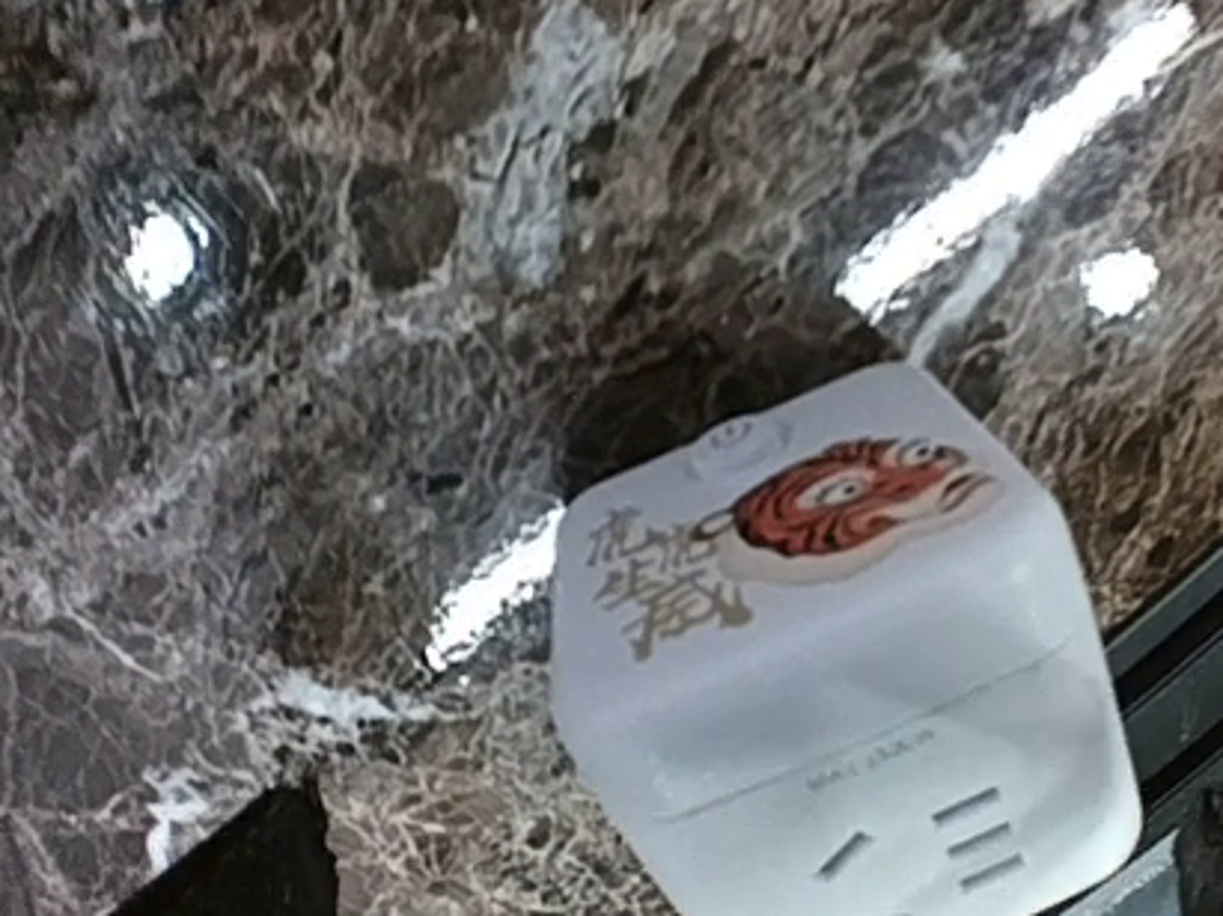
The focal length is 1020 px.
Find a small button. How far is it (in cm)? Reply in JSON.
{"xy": [733, 447], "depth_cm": 13.0}
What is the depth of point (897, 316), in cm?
14.6
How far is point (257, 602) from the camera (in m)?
0.14
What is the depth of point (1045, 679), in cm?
9.7
